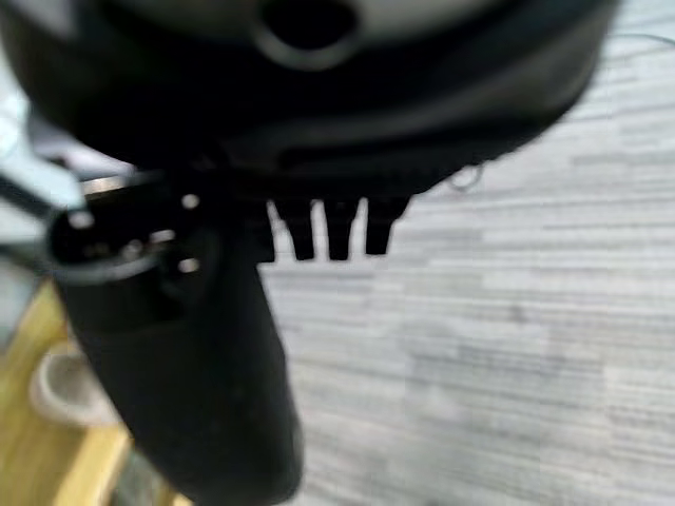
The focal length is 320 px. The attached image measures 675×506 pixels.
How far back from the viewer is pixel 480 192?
691 millimetres

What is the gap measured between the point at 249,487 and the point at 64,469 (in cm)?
49.0

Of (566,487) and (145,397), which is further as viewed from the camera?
(566,487)

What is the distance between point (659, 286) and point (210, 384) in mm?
684

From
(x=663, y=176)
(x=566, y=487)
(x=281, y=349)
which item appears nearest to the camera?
(x=281, y=349)

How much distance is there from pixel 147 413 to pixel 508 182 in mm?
758

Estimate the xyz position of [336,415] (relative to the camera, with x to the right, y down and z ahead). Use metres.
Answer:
(-0.001, 0.279, 0.579)

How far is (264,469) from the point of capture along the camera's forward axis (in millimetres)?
88

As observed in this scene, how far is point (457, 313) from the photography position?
0.592 metres

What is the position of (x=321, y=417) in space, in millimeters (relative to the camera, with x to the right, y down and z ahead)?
(-30, 287, 588)

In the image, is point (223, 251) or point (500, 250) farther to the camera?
point (500, 250)

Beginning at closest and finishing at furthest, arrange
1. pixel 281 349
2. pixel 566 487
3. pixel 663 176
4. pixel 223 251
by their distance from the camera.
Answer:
1. pixel 223 251
2. pixel 281 349
3. pixel 566 487
4. pixel 663 176

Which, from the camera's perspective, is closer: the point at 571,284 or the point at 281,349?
the point at 281,349

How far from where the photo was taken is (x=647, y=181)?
56.5 centimetres

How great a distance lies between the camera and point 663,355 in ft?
1.498

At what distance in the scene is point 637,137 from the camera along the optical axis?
0.606 m

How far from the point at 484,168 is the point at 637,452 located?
1.844ft

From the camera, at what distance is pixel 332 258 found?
0.132 metres

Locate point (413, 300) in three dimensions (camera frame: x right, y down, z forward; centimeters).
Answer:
(15.3, 7.4, 63.2)

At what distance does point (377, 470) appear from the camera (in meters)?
0.514

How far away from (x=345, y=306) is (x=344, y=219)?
577 mm

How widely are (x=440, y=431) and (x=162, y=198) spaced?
0.567 meters

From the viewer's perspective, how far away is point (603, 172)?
1.986ft
